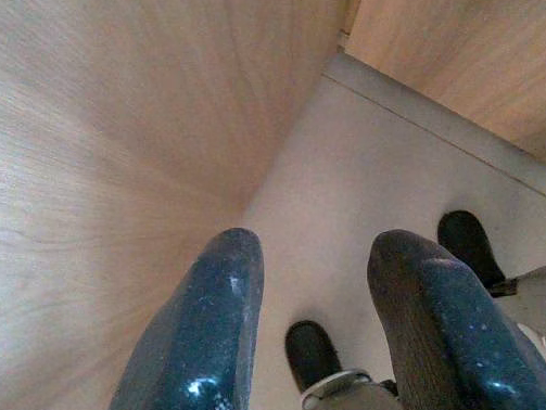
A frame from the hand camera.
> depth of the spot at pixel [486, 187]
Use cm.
Its depth is about 63.0 cm.
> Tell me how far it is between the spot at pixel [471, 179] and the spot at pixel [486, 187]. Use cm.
2.5 cm or so.
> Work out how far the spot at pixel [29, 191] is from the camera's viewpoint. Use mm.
Its depth is about 163 mm.
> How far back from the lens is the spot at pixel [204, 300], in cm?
Its depth is about 6.4 cm.
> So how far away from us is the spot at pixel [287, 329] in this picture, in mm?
About 628 mm from the camera.
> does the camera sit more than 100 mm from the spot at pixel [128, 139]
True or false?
true
